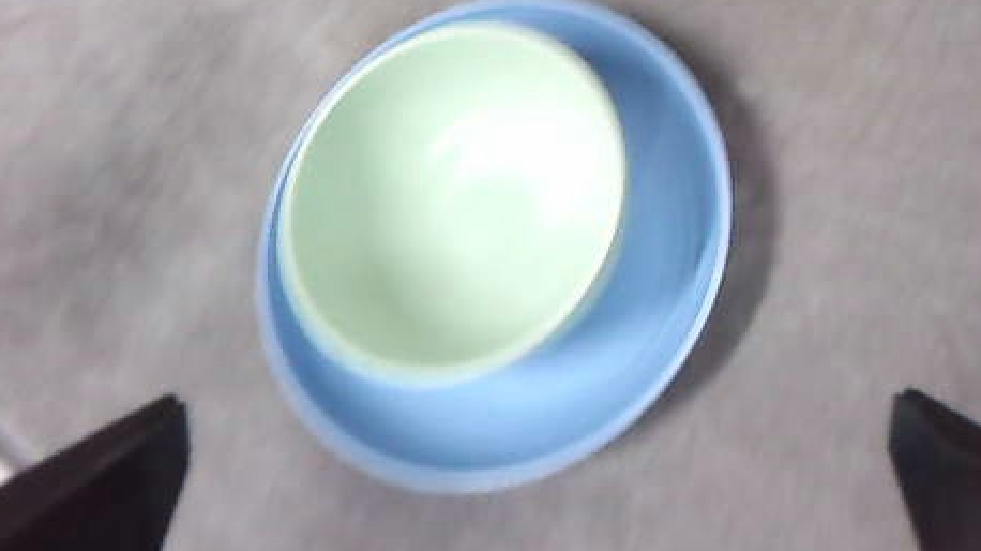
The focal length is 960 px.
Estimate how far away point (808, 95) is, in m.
0.364
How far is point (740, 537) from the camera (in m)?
0.323
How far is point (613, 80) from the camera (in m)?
0.382
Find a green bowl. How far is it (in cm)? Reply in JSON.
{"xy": [453, 200], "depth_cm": 39.5}
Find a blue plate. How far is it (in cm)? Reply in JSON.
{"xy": [515, 425], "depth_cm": 35.7}
